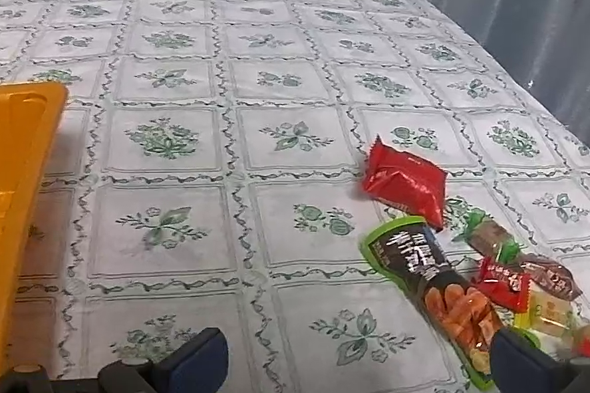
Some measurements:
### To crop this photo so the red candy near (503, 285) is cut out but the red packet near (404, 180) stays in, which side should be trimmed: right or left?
Right

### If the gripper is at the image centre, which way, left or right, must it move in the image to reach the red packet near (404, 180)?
Right

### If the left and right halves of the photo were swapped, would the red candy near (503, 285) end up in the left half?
Yes

